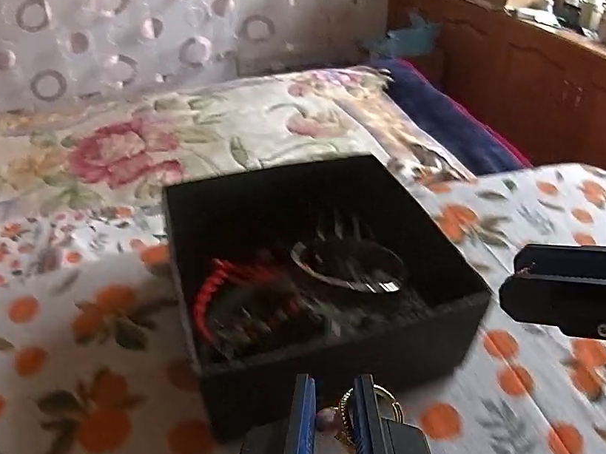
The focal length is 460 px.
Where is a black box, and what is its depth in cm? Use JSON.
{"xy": [226, 217], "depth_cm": 25.1}
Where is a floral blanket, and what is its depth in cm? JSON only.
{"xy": [41, 394], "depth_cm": 19.3}
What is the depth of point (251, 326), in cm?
21.6
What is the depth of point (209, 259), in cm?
25.6
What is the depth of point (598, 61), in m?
1.120
